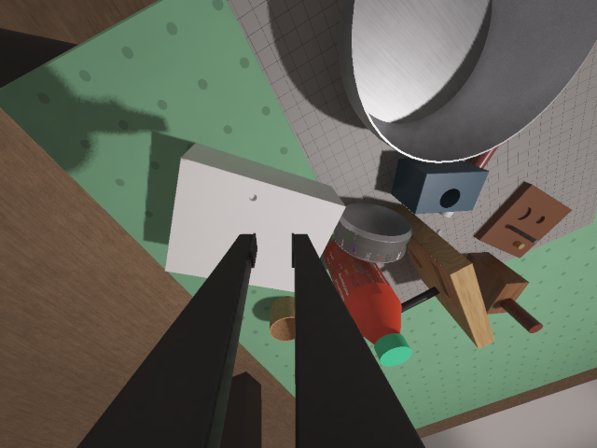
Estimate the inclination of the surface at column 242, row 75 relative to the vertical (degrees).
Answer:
90
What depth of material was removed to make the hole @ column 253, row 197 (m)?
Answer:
0.004
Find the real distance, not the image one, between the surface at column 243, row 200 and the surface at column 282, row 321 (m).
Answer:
0.248
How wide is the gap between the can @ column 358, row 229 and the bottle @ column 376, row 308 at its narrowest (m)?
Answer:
0.017
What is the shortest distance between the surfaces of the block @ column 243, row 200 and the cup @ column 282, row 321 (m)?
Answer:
0.061
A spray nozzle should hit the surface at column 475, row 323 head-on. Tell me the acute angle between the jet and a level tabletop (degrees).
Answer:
89
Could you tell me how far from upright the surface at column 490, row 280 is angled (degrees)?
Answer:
0
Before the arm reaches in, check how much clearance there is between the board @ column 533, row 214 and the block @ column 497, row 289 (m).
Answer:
0.013
